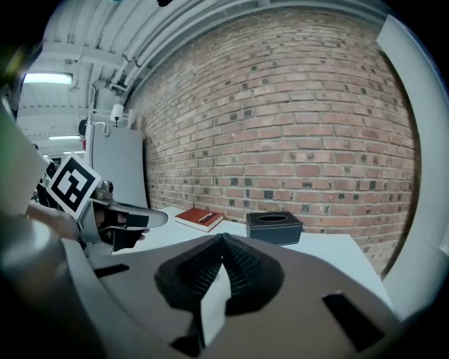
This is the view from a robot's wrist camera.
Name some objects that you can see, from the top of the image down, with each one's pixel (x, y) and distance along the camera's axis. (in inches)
- red book: [203, 220]; 20.6 in
- black tissue box: [276, 228]; 13.1 in

